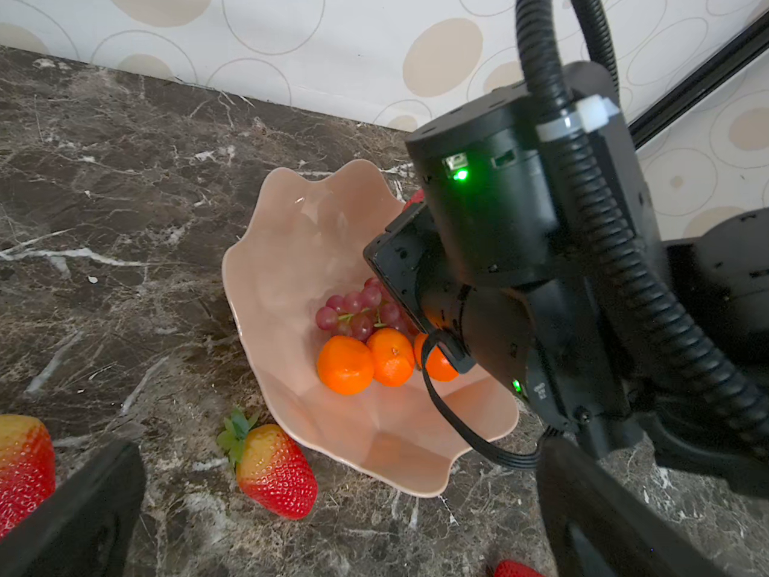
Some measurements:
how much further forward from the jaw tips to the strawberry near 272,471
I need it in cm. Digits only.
10.0
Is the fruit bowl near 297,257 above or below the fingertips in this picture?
above
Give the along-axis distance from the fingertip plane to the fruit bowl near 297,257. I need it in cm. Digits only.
24.7
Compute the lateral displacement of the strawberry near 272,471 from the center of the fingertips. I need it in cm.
left by 3.8
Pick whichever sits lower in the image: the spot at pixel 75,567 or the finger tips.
the spot at pixel 75,567
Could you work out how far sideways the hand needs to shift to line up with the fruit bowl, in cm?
left by 3.2
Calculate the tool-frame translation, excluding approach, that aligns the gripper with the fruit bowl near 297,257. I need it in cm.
left by 3.2, down by 8.9
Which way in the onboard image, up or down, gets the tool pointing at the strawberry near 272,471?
down
